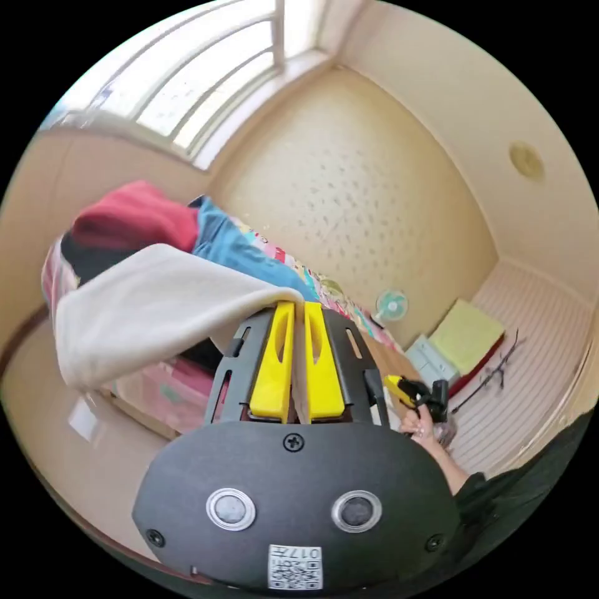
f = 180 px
### The spot at (429, 331) vs the small fan at (390, 306), which is nearer the lens?
The small fan at (390, 306)

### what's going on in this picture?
a fisheye view of a room where a black gripper with yellow fingers is holding up a pale cloth near a pile of clothes or fabric, with a window and a small fan in the background.

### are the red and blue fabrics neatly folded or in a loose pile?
they're lying in a loose, rumpled pile.

### Along the viewing direction, how far away is the spot at (359, 185)?
2.40 m

### Using depth, how far is the small fan at (390, 306) from the spot at (221, 189)?
3.47 m

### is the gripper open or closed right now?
closed on a pale cloth

### depth from camera for the spot at (443, 244)
2.84 m

